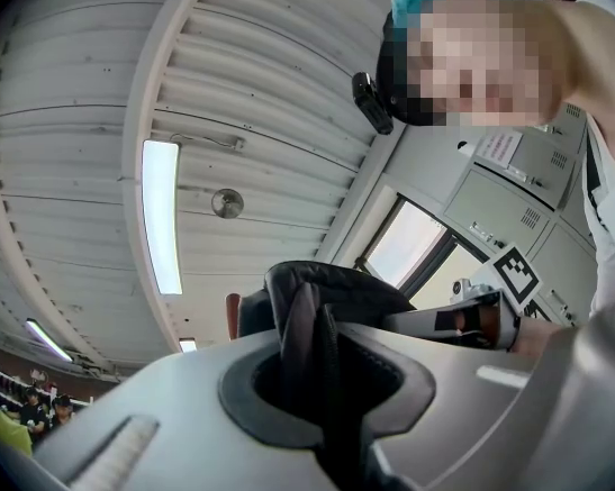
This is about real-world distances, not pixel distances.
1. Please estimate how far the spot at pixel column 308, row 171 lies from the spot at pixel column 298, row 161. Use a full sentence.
Measured in 3D, the distance from the spot at pixel column 308, row 171 to the spot at pixel column 298, row 161 is 146 mm.
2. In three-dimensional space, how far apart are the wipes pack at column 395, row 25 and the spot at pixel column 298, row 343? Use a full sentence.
I don't see a wipes pack.
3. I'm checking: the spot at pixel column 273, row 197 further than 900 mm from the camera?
Yes
